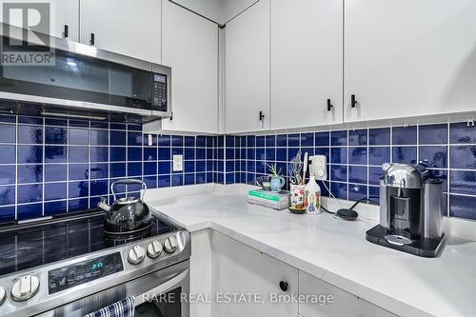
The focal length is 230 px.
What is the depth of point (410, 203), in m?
0.87
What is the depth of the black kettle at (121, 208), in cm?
103.4
